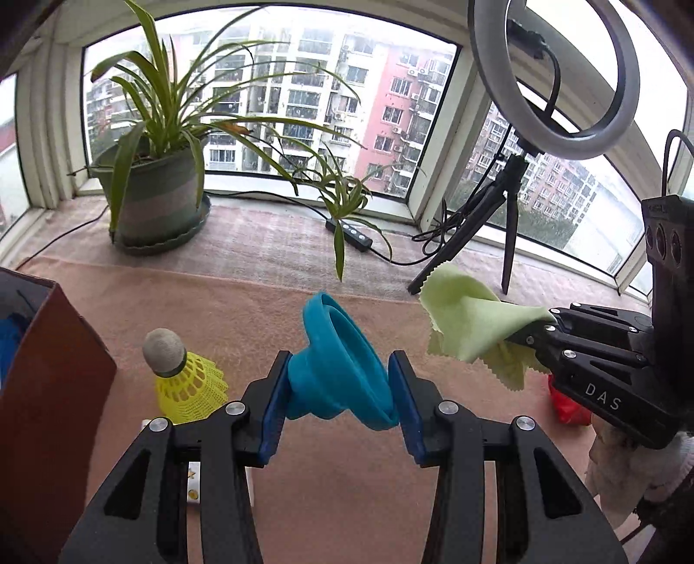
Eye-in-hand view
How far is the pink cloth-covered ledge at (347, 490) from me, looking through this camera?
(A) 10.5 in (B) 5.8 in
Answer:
B
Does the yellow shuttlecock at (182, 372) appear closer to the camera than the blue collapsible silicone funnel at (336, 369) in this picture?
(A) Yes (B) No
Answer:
B
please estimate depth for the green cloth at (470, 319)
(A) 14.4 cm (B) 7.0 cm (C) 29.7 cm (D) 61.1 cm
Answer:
A
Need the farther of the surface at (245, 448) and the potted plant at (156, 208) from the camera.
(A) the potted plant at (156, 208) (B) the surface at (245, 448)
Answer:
A
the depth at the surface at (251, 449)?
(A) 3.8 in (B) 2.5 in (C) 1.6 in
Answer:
B
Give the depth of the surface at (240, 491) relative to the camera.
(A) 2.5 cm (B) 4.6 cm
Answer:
B
